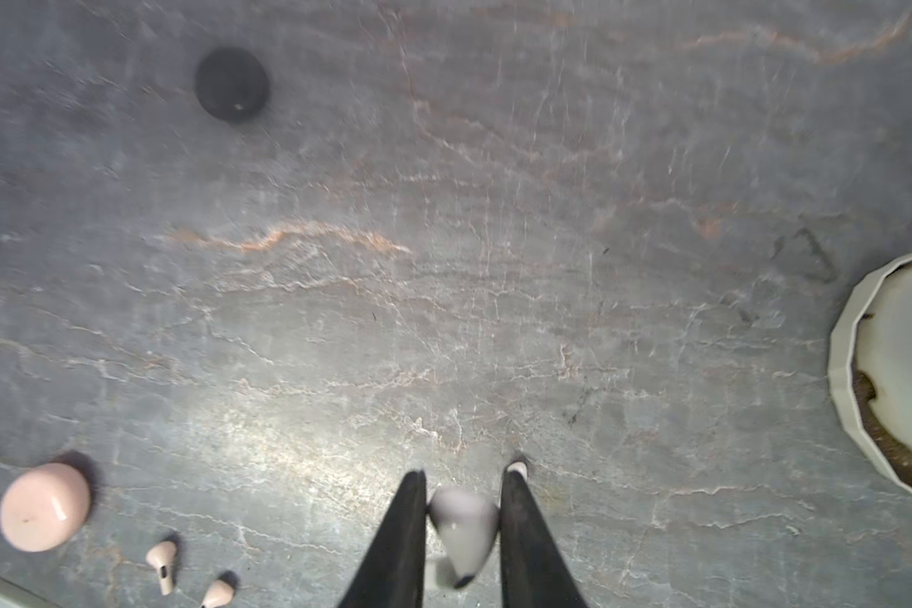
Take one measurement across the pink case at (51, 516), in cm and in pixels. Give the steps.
True span ~ 4.9 cm
Edge pixels: (23, 474), (67, 540)
Span in pixels = sqrt((67 - 23)**2 + (540 - 474)**2) = 79 px
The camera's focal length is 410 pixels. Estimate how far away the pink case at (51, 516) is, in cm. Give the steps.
Depth = focal length * true span / span in pixels = 410 * 4.9 / 79 = 25.4 cm
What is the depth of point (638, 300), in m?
0.294
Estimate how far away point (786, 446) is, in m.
0.286
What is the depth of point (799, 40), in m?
0.312
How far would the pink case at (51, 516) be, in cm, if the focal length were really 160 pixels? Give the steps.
Depth = focal length * true span / span in pixels = 160 * 4.9 / 79 = 9.9 cm
